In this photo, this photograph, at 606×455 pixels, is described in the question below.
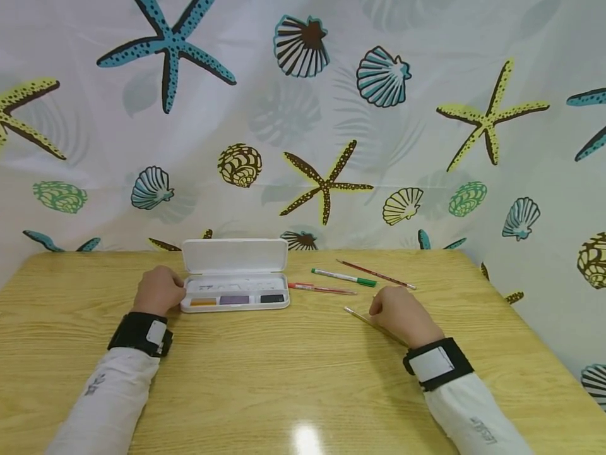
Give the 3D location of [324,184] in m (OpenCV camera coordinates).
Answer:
(0.044, -0.096, 0.642)

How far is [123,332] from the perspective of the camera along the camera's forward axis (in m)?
0.41

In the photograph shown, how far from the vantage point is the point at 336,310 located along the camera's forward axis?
0.60 m

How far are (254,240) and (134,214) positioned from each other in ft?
0.84

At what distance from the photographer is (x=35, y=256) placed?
2.144 feet

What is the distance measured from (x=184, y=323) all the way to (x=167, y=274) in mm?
104

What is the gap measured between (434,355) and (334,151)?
1.328ft

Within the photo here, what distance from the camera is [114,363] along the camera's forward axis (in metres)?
0.39

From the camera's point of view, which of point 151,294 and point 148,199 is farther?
point 148,199

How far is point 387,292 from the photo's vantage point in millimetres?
519

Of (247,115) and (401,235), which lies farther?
(401,235)

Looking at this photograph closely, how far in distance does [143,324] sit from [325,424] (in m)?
0.29

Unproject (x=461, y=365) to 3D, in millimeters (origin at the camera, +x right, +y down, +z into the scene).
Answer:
(201, 195, 408)

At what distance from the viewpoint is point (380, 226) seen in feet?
2.41

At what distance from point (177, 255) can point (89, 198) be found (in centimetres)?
21.2

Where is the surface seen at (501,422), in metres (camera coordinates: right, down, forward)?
(0.232, 0.253, 0.375)

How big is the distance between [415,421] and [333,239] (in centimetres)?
40.7

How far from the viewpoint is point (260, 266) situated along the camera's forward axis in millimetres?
645

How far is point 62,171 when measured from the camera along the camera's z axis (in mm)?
548

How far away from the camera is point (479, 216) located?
735 mm

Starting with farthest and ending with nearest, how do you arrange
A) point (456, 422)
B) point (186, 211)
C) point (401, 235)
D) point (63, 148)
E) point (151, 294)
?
point (401, 235)
point (186, 211)
point (63, 148)
point (151, 294)
point (456, 422)

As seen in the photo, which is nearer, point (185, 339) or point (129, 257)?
point (185, 339)

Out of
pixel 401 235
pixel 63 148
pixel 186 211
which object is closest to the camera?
pixel 63 148
